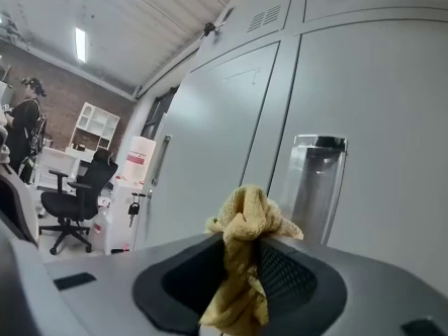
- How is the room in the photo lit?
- It is lit indoors, with a bright strip light visible on the ceiling.
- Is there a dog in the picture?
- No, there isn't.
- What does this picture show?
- A gripper holds a crumpled yellow cloth in front of tall grey cabinet doors, with an office chair, shelves and a person in the background.
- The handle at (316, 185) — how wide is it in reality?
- Best guess: 4.2 cm.
